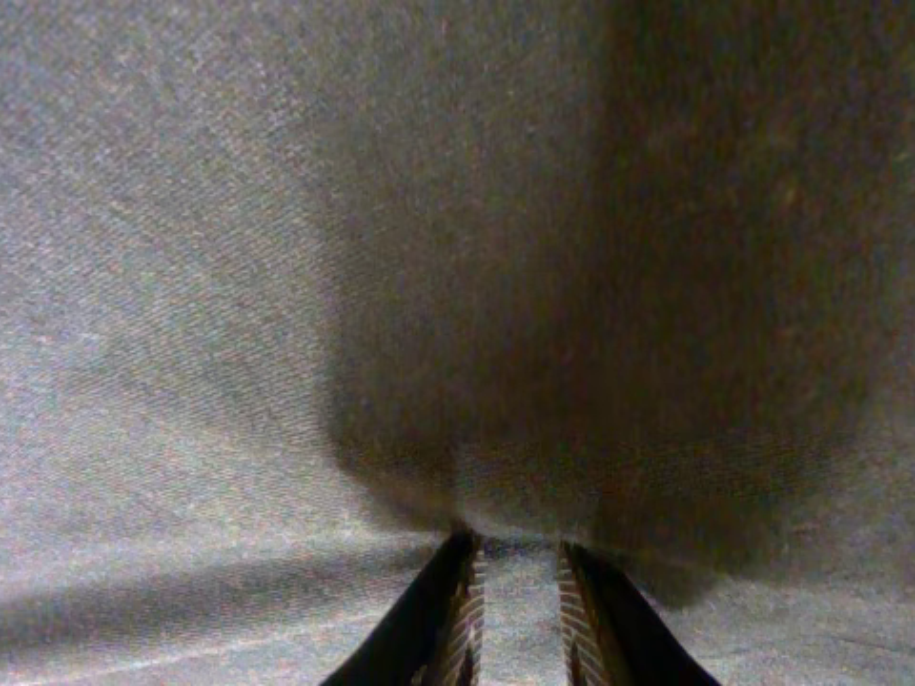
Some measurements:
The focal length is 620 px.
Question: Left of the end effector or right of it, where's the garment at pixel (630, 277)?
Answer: Right

